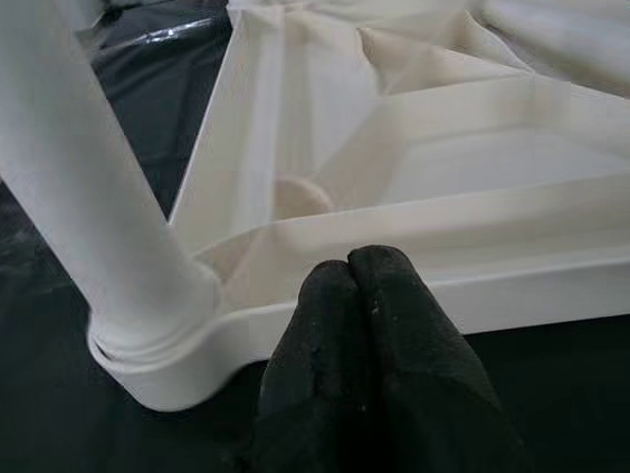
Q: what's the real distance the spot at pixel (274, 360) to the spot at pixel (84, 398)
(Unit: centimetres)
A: Approximately 17.6 centimetres.
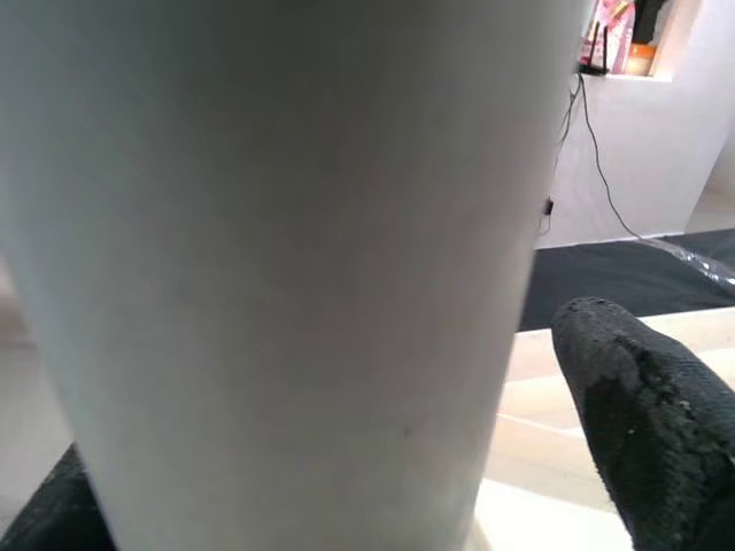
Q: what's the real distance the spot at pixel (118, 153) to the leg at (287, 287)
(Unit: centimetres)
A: Approximately 2.0 centimetres.
